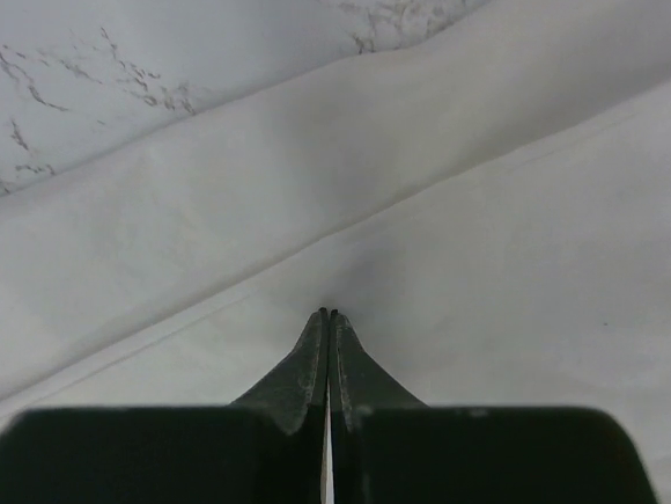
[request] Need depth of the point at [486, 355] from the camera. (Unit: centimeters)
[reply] 15.3 centimeters
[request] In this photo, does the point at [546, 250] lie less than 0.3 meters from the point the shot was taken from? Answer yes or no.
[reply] yes
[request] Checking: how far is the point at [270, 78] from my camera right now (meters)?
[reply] 0.143 meters
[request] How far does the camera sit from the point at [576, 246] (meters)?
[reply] 0.144 meters
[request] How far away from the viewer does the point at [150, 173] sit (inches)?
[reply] 6.0 inches
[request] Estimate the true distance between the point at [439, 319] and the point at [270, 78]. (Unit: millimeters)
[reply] 96 millimeters
